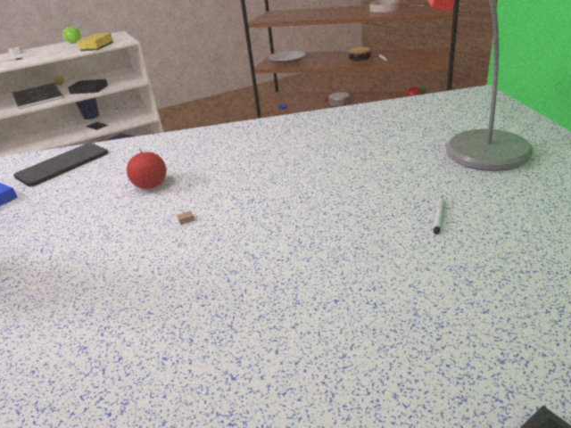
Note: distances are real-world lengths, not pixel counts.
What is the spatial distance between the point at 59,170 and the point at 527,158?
79.0cm

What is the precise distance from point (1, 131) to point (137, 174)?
4.784ft

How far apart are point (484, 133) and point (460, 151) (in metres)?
0.08

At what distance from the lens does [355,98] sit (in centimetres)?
195.6

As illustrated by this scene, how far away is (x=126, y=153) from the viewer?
0.89 m

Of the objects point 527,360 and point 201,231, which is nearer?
point 527,360

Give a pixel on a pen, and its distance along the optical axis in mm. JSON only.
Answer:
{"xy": [439, 216], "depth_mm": 592}

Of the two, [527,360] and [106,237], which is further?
[106,237]

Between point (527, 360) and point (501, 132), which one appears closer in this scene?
point (527, 360)

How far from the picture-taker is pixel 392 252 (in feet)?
1.81

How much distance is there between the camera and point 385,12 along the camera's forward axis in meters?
1.67

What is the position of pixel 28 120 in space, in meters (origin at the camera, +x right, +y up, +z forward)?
(-1.037, 0.377, 1.866)

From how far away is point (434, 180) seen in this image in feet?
2.25

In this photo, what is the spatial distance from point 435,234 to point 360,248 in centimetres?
9.6

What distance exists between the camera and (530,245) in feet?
1.76

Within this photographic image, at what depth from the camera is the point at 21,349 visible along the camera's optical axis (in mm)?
485

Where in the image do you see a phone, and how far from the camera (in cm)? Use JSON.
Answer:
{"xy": [60, 164], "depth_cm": 86.3}

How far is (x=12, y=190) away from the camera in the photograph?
0.77 meters

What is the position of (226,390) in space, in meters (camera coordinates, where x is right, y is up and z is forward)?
(-0.053, -0.159, 0.414)
